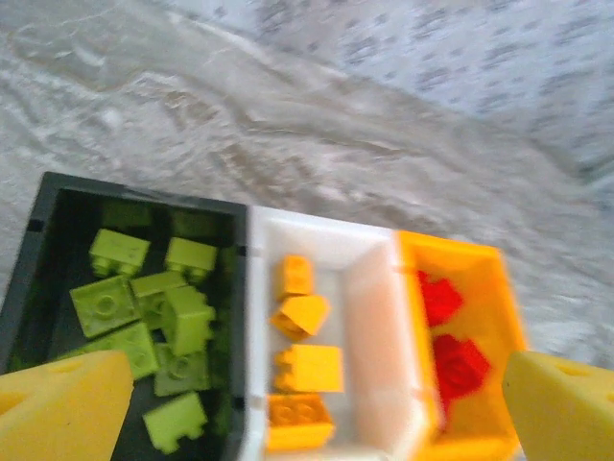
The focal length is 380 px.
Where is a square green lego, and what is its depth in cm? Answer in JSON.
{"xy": [103, 303], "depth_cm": 24.5}
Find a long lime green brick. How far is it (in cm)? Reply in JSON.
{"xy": [182, 417], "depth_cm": 22.7}
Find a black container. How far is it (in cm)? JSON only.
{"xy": [39, 322], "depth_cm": 20.7}
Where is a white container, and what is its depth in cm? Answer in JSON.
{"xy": [380, 418], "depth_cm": 27.4}
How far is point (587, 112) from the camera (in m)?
0.59
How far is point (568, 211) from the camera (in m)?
0.60
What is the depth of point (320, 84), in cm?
46.8
